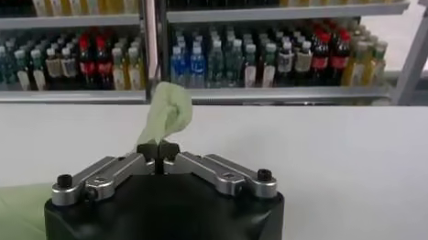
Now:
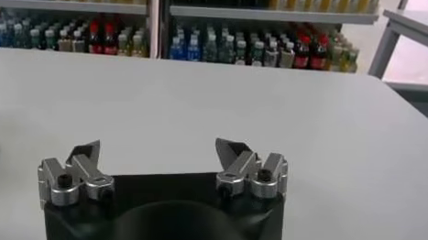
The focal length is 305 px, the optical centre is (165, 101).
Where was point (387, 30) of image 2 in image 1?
[424, 22]
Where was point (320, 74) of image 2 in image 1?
[377, 113]
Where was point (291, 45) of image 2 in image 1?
[308, 44]
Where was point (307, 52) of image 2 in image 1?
[327, 51]
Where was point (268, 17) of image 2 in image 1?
[279, 16]
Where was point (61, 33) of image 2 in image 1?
[49, 52]
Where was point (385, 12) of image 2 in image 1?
[420, 0]
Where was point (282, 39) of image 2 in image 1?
[297, 38]
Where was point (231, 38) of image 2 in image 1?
[238, 43]
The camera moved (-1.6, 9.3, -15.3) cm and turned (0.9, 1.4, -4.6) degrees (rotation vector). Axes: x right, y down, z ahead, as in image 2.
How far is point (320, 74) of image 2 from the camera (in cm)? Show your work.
Match in image 1: (377, 113)
Lens distortion: small
Without the rotation = (377, 113) rotated by (-0.9, -1.4, 4.6) degrees = (365, 134)
Parallax in y = 134 - 74 = 60 px
Pixels from centre = 134 - 101 = 33 px
Depth = (focal length * move down - pixels from centre * move ahead) / parallax = (305 * 9.3 - 33 * (-15.3)) / 60 = (2836.5 - (-504.9)) / 60 = 3341.4 / 60 = 55.7 cm
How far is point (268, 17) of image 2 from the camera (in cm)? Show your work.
Match in image 1: (279, 16)
Lens distortion: small
Without the rotation = (279, 16) rotated by (-0.9, -1.4, 4.6) degrees = (276, 31)
Parallax in y = 31 - 17 = 14 px
Pixels from centre = 31 - 101 = -70 px
Depth = (focal length * move down - pixels from centre * move ahead) / parallax = (305 * 9.3 - (-70) * (-15.3)) / 14 = (2836.5 - 1071) / 14 = 1765.5 / 14 = 126.1 cm
